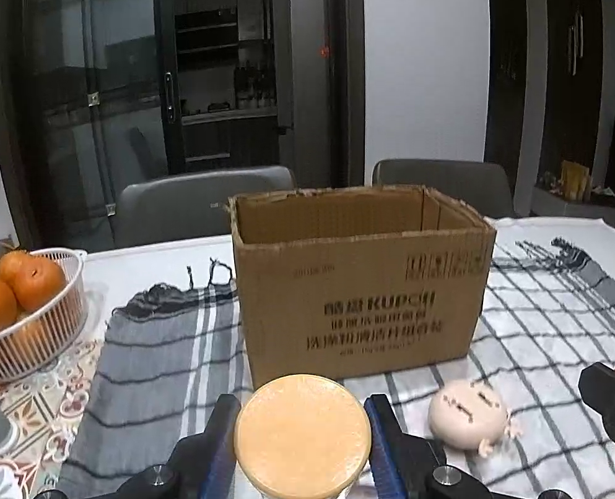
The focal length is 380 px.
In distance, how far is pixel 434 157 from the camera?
5.211ft

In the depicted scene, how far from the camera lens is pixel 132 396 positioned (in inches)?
13.20

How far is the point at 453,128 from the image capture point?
1547 mm

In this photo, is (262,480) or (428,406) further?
(428,406)

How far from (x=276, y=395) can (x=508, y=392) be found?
330mm

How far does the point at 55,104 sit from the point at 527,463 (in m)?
1.840

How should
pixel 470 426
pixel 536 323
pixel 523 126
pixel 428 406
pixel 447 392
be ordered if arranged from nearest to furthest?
1. pixel 470 426
2. pixel 447 392
3. pixel 428 406
4. pixel 536 323
5. pixel 523 126

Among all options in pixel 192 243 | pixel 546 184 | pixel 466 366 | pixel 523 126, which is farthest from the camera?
pixel 523 126

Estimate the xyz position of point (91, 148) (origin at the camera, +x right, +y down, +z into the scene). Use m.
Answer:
(-0.914, -0.469, 1.412)

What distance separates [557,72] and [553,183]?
887 mm

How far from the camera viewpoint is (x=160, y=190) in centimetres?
70.4

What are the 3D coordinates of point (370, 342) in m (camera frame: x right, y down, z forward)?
(0.058, 0.085, 0.338)

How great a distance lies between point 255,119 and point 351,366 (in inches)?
124.81

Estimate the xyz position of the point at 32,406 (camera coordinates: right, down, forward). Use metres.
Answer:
(-0.305, 0.160, 0.312)

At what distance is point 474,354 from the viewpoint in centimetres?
38.3

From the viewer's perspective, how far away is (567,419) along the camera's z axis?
0.932 ft

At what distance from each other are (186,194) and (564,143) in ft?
9.736

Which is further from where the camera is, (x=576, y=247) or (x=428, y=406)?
(x=576, y=247)

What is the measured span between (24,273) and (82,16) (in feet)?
4.694

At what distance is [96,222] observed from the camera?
5.084 ft

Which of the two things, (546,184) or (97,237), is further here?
(546,184)

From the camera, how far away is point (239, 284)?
0.293 meters

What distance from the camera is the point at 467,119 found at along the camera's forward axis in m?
1.534
